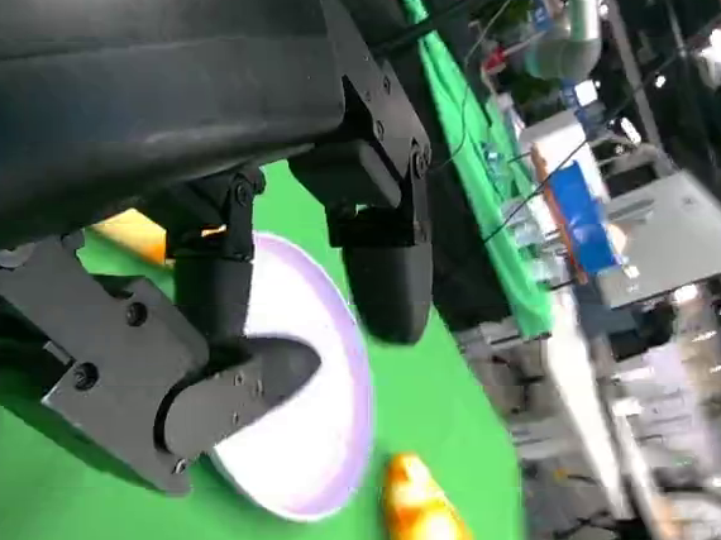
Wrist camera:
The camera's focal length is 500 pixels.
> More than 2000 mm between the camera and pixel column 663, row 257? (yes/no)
no
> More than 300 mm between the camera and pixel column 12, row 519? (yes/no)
no
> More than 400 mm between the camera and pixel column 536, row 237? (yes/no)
yes
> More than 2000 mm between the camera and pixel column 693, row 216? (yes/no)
no
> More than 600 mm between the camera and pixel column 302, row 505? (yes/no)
no
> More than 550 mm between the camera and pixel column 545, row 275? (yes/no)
yes
